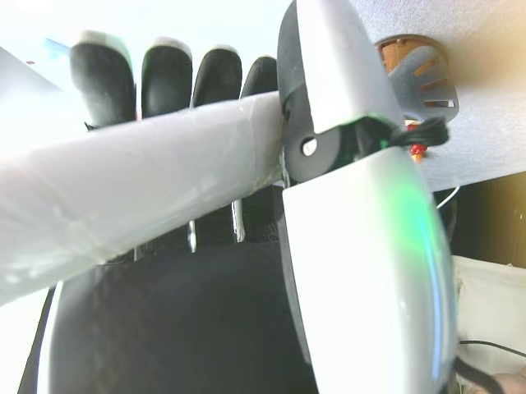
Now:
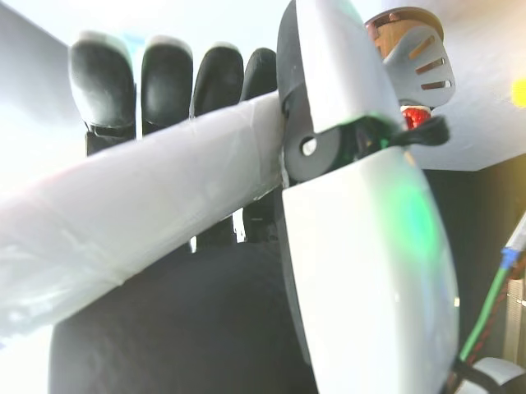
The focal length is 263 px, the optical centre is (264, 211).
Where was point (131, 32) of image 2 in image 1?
[52, 39]
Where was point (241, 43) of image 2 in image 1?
hidden
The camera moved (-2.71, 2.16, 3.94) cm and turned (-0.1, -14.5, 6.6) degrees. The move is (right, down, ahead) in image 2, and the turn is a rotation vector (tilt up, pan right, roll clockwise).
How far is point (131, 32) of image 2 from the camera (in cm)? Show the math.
Same point in image 1: (52, 39)
Lens distortion: too large to triangulate
Depth ≈ 21.1 cm
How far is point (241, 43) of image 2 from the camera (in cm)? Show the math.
Same point in image 1: hidden, so can't triangulate
Depth ≈ 23.6 cm
